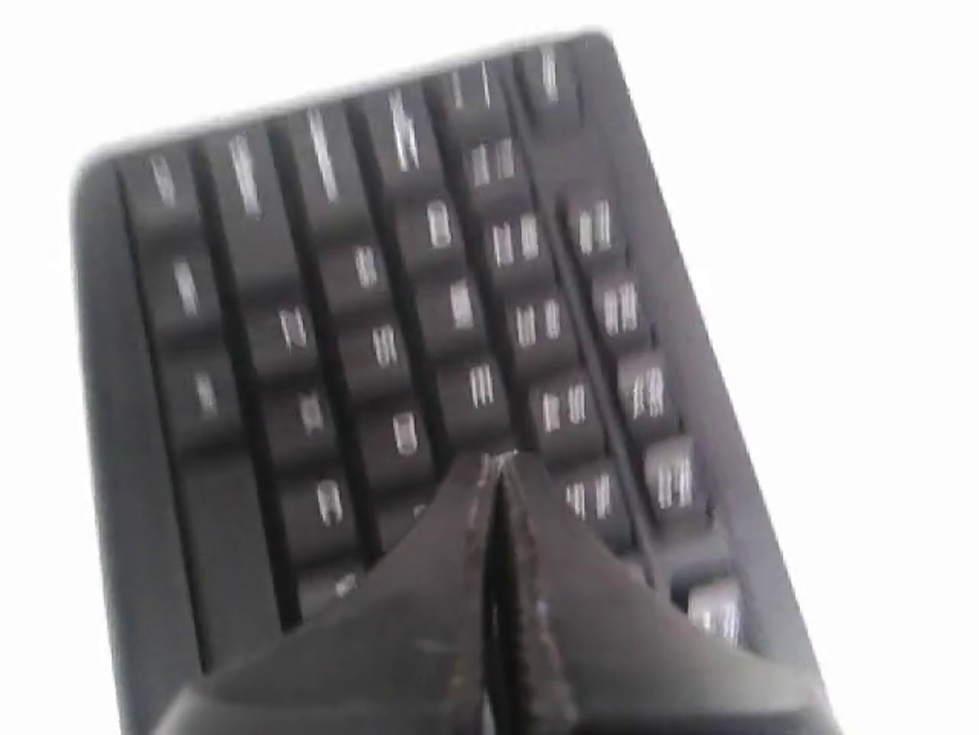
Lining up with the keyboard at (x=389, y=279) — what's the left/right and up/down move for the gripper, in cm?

2.4 centimeters to the left, 2.5 centimeters up

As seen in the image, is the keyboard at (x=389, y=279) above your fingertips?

yes

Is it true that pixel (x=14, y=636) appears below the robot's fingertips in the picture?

yes

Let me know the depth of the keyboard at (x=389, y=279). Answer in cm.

17.5 centimeters

